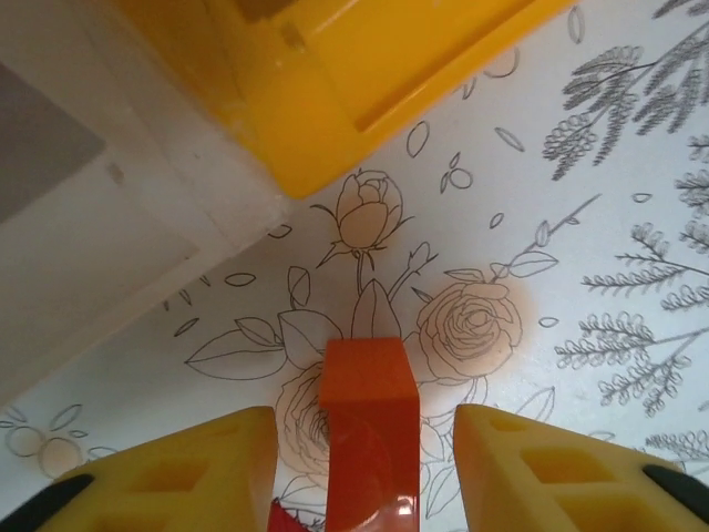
The vector from the orange lego located at (368, 382) to the white container located at (112, 233) has a length of 5 cm.
Looking through the camera, the orange lego located at (368, 382) is about 9 cm away.
In the real scene, the spot at (378, 177) and the spot at (332, 387) are separated by 5 cm, point to point.
Depth comparison of the spot at (294, 306) and the orange-yellow container located at (334, 100): the farther is the spot at (294, 306).
